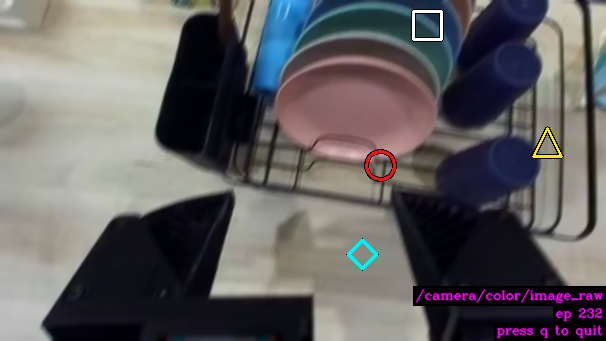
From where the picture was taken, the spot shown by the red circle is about 464 millimeters away.
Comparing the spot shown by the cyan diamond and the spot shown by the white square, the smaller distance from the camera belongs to the spot shown by the white square.
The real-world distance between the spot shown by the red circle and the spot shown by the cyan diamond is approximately 118 millimeters.
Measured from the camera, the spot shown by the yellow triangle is 470 millimeters away.
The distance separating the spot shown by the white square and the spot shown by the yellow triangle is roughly 281 millimeters.
